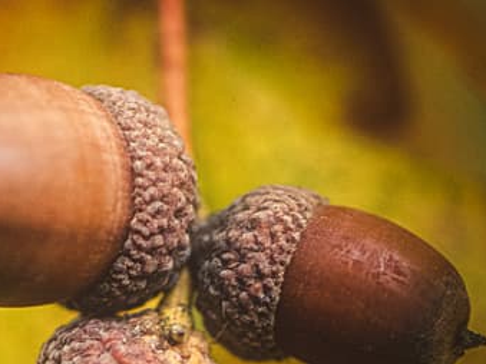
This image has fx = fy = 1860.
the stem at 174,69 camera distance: 6.2 in
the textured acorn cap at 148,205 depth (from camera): 5.4 in
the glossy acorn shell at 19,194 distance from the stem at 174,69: 1.4 in
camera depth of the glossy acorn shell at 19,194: 5.0 in
